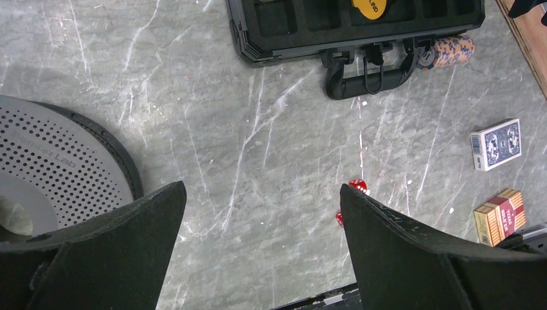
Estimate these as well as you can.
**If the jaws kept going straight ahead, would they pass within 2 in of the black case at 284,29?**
yes

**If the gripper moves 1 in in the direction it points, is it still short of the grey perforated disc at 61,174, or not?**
yes

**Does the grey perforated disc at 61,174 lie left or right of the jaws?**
left

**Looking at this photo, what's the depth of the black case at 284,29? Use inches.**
11.6 in

